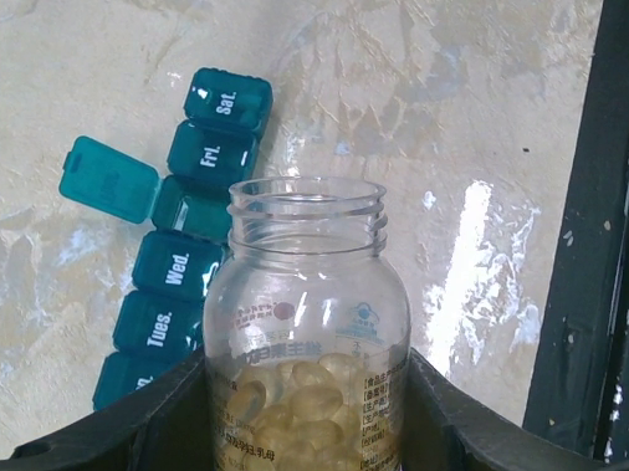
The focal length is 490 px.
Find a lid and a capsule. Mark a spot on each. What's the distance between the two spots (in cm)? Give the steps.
Lid: pixel (107, 180), depth ≈ 21.3 cm
Capsule: pixel (317, 402), depth ≈ 10.4 cm
Offset in the image plane ≈ 11.9 cm
Depth offset = 21.3 - 10.4 = 10.9 cm
Distance = √(offset in the image plane² + depth offset²) = √(11.9² + 10.9²) = 16.1 cm
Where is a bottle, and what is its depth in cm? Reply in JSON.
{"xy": [306, 326], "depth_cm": 10.4}
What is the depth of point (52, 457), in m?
0.065
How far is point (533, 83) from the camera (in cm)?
26.9
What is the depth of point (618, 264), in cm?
25.3
